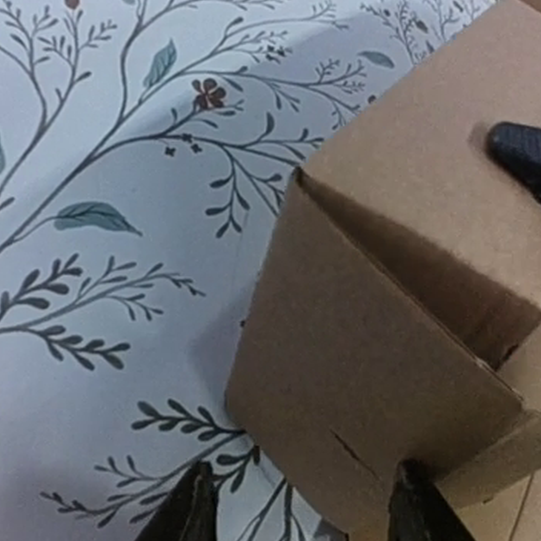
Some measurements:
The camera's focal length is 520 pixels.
(1) In this image, is the plain brown paper box @ x=412, y=269 less than 10 centimetres from the tips of the fingers? Write 1 for yes and 0 for no.
Solution: 1
